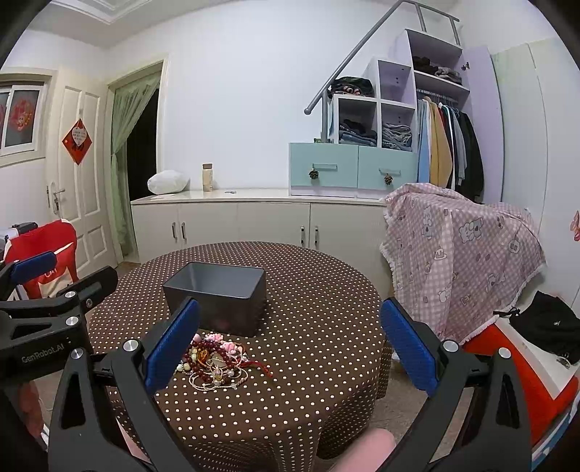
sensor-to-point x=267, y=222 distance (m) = 1.15
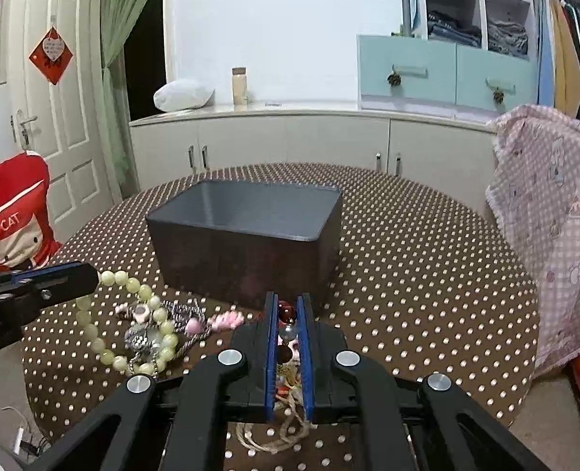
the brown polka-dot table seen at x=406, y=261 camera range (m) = 0.26
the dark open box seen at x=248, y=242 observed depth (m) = 0.19
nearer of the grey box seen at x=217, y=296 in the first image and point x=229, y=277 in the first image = grey box seen at x=217, y=296 in the first image
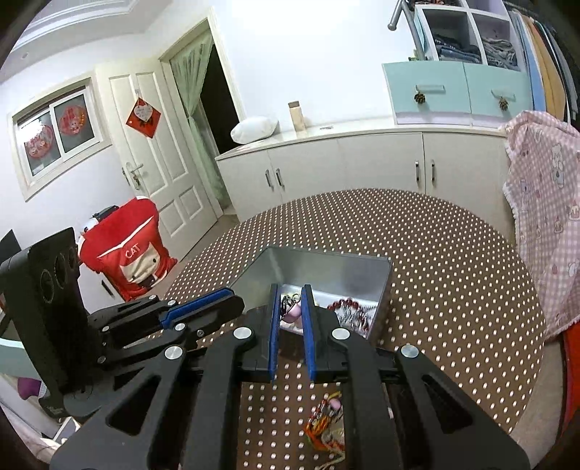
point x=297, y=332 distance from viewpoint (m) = 0.15
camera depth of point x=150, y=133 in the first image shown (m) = 1.79
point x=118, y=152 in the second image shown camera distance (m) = 2.10
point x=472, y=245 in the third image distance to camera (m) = 0.24
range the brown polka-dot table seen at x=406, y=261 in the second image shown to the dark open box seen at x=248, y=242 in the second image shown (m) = 0.16
